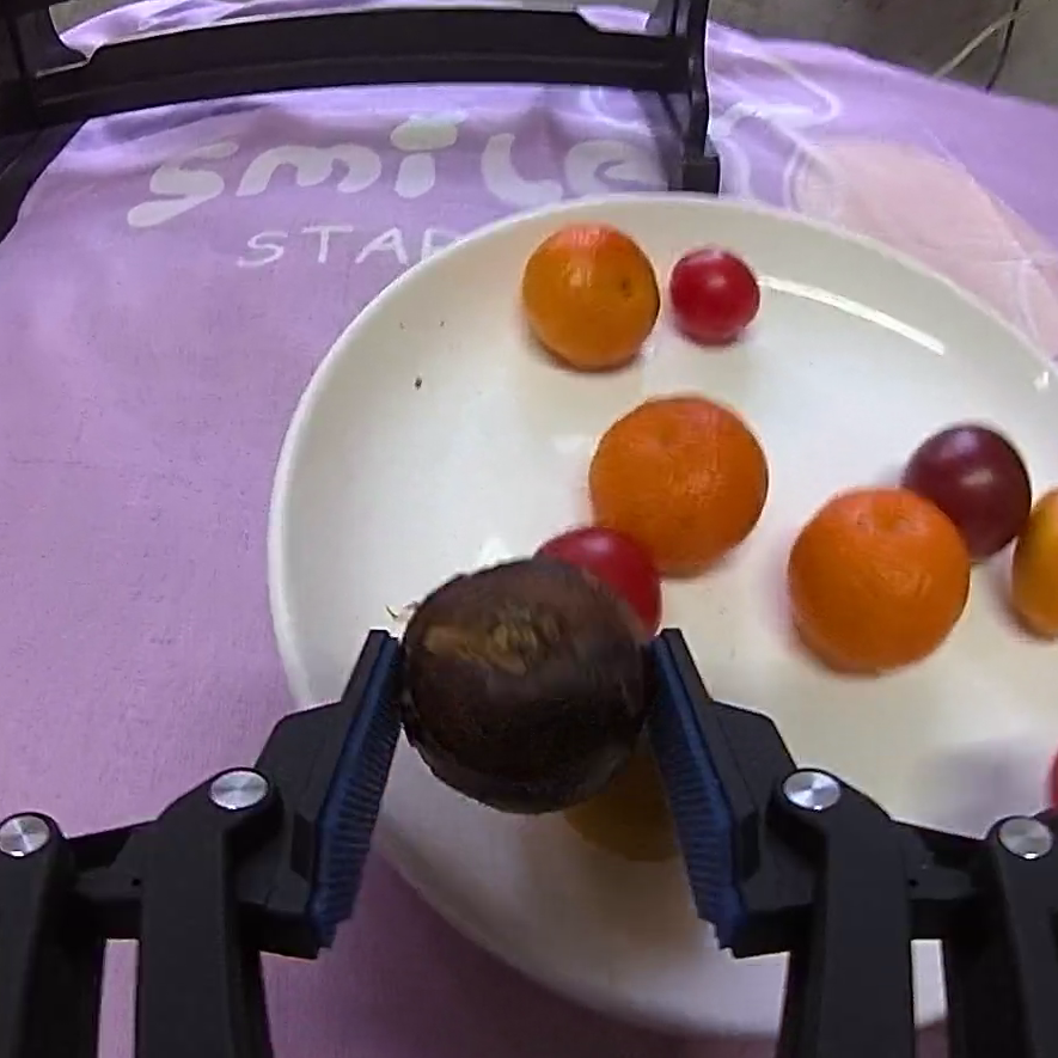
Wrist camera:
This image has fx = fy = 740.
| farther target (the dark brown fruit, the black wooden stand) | the black wooden stand |
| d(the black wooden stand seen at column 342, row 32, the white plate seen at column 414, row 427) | 9 in |
